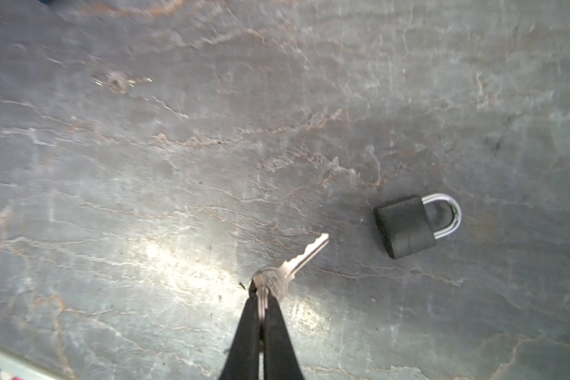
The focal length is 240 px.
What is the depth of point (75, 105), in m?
0.180
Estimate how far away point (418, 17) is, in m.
0.168
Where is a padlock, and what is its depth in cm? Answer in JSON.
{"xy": [405, 228], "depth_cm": 15.0}
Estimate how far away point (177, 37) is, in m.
0.177
